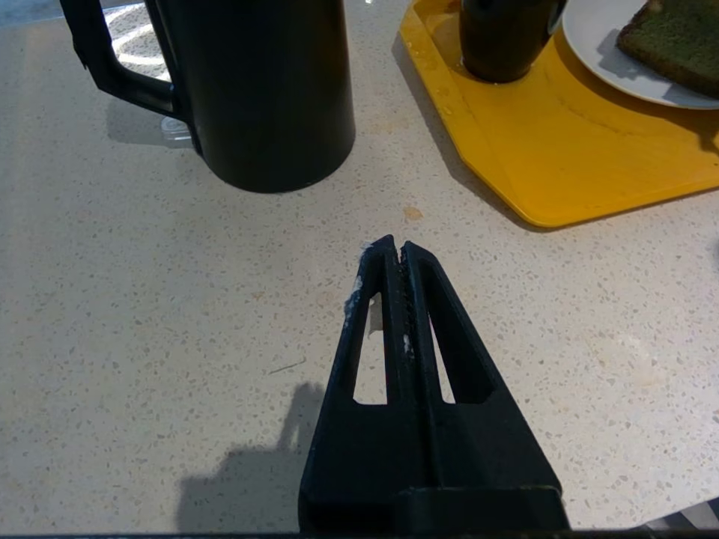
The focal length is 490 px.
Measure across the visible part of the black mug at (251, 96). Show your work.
Actual size ≈ 17.3 cm
Endpoints: (114, 96), (350, 96)
Apparent size = 350 - 114 = 236 px
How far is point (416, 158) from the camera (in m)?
0.413
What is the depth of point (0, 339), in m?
0.333
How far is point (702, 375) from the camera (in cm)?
31.8
